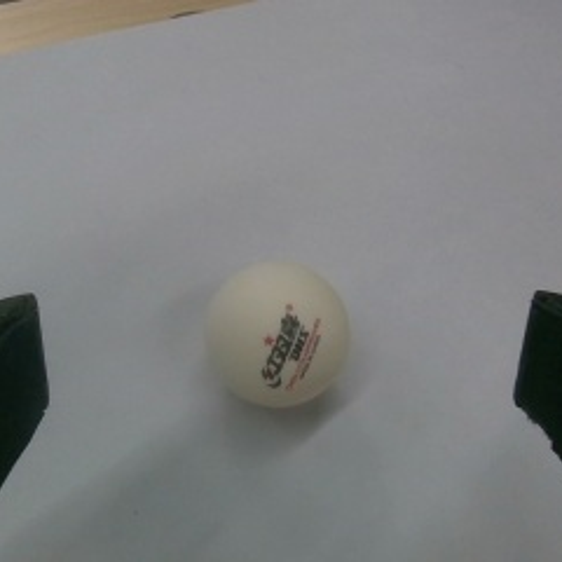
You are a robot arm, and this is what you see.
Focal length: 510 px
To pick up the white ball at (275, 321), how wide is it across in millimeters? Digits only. 36
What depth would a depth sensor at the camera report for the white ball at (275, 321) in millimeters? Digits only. 124
